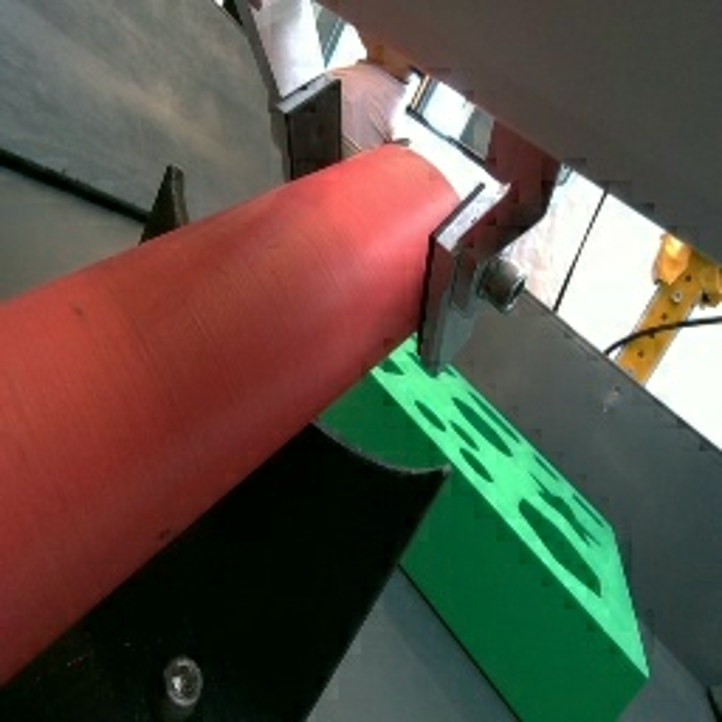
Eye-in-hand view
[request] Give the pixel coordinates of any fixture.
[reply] <269, 607>
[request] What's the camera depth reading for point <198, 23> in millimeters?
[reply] roughly 420 millimetres
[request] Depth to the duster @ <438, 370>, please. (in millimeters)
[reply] duster not found
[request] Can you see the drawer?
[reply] no
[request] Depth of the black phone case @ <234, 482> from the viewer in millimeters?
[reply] not in the image
